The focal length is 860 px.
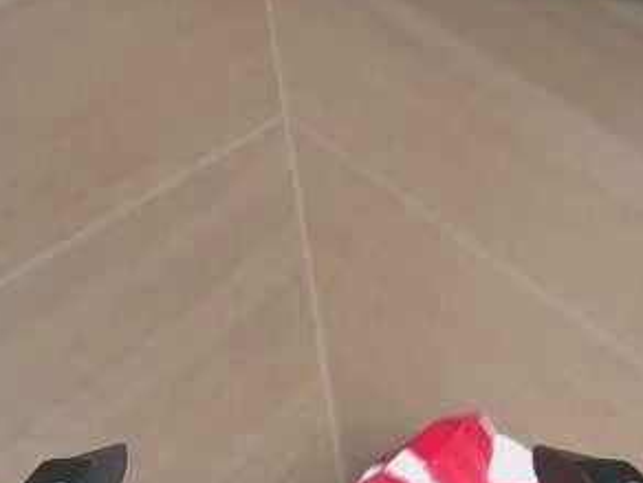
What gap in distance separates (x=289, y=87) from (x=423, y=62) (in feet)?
0.293

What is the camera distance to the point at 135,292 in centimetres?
31.5

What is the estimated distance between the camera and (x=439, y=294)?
356 millimetres

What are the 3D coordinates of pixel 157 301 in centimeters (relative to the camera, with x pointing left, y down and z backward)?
(6.1, 2.2, -31.5)

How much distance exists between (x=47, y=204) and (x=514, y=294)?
19.5 centimetres

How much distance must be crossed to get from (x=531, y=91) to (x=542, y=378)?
0.206 metres

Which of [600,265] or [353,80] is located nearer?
[600,265]

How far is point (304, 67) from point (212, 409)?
8.58 inches

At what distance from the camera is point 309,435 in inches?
11.48

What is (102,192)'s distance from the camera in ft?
1.140

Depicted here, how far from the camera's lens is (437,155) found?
0.424 metres

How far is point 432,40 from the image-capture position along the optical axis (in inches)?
19.72

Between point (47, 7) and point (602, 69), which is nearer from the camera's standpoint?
point (47, 7)

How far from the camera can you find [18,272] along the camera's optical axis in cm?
30.8

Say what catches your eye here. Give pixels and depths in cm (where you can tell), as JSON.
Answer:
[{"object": "red wrapper", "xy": [443, 477]}, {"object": "floor", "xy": [38, 170], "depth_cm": 34.6}]

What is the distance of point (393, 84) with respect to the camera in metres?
0.458

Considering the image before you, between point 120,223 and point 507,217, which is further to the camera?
point 507,217

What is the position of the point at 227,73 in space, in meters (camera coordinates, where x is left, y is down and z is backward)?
(0.047, -0.083, -0.427)
